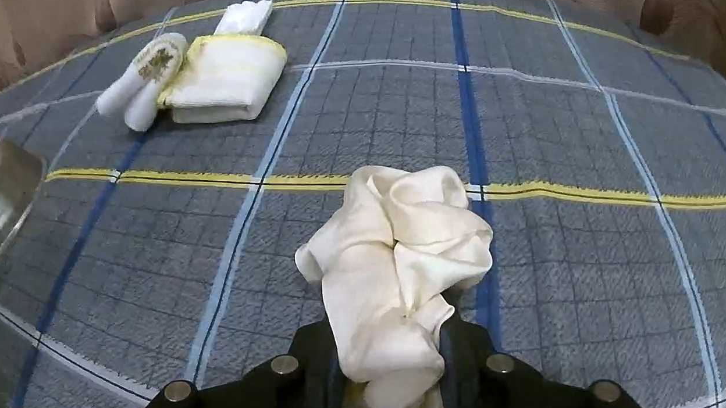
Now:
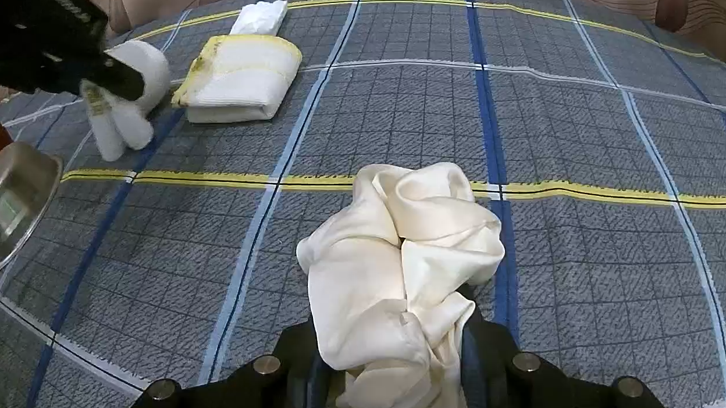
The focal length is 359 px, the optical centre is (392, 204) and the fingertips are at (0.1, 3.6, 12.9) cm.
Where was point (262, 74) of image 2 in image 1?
[247, 74]
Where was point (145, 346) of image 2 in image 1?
[130, 347]
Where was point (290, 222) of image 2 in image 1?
[273, 223]
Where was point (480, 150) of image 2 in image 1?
[461, 151]
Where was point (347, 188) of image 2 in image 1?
[328, 188]
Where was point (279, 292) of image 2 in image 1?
[262, 292]
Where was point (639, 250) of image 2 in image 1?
[620, 250]
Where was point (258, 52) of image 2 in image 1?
[244, 52]
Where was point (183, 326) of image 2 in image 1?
[168, 327]
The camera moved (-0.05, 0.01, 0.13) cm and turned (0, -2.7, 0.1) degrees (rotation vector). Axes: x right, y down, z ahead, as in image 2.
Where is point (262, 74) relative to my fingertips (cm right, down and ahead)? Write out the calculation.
Same point in image 1: (247, 74)
Lens distortion: too large to triangulate
Depth ≈ 19.9 cm
Right of the camera ≈ -7.9 cm
Down from the camera ≈ -8.0 cm
Offset = (right, down, depth) - fingertips = (-7.9, -8.0, 19.9) - (0.1, 3.6, 12.9) = (-8.0, -11.6, 7.0) cm
Between the fingers? no
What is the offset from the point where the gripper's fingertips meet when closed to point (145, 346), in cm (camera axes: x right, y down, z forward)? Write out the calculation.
Same point in image 1: (130, 347)
Lens distortion: too large to triangulate
Depth ≈ 11.3 cm
Right of the camera ≈ -10.2 cm
Down from the camera ≈ 5.9 cm
Offset = (right, down, depth) - fingertips = (-10.2, 5.9, 11.3) - (0.1, 3.6, 12.9) = (-10.3, 2.3, -1.6) cm
Between the fingers? no
